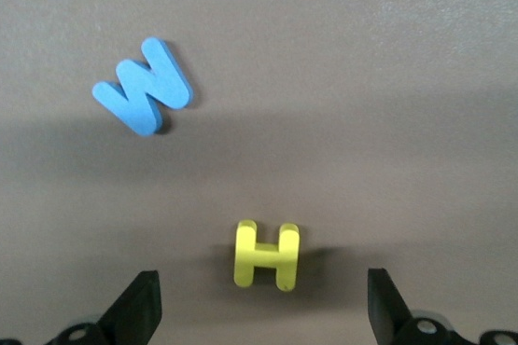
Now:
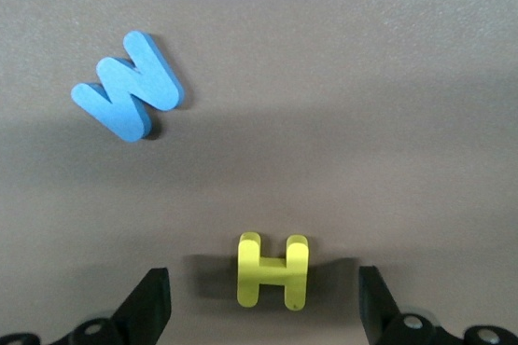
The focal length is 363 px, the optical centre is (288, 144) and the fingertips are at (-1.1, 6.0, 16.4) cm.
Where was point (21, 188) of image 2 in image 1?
[40, 176]
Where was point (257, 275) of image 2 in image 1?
[252, 258]
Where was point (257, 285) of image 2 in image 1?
[252, 267]
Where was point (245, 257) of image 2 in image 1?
[242, 241]
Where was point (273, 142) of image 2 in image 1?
[270, 140]
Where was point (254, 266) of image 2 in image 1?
[250, 250]
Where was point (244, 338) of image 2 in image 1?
[238, 315]
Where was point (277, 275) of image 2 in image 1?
[270, 259]
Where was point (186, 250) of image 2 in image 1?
[188, 235]
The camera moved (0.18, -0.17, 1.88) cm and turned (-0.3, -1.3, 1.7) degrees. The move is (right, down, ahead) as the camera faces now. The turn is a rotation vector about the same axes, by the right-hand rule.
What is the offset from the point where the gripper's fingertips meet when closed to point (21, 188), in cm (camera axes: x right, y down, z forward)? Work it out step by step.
Match in image 1: (40, 176)
Lens distortion: small
Without the rotation = (40, 176) rotated by (0.3, 1.3, -1.7) degrees = (53, 181)
Shift in x = 53 - 21 = 32 px
Pixels from centre = 53 - 288 = -235 px
Depth = (focal length * move right - pixels from centre * move ahead) / shift = (363 * 0.18 - (-235) * 1.88) / 32 = (65.34 - (-441.8)) / 32 = 507.14 / 32 = 15.8 cm
Right of the camera ≈ -11.8 cm
Down from the camera ≈ 2.0 cm
Offset = (right, down, depth) - fingertips = (-11.8, 2.0, 15.8) - (-1.1, 6.0, 16.4) = (-10.7, -4.0, -0.6) cm
Between the fingers? no
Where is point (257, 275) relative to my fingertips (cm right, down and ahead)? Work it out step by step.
Match in image 1: (252, 258)
Lens distortion: small
Without the rotation = (252, 258) rotated by (0.3, 1.3, -1.7) degrees = (264, 257)
Shift in y = 257 - 275 = -18 px
Pixels from centre = 257 - 144 = 113 px
Depth = (focal length * move down - pixels from centre * move ahead) / shift = (363 * (-0.17) - 113 * 1.88) / (-18) = (-61.71 - 212.44) / (-18) = -274.15 / (-18) = 15.2 cm
Right of the camera = (x - centre x) * depth / focal length = (257 - 288) * 15.2 / 363 = -1.3 cm
Down from the camera = (y - centre y) * depth / focal length = (275 - 144) * 15.2 / 363 = 5.5 cm
Offset = (right, down, depth) - fingertips = (-1.3, 5.5, 15.2) - (-1.1, 6.0, 16.4) = (-0.2, -0.5, -1.2) cm
Between the fingers? yes
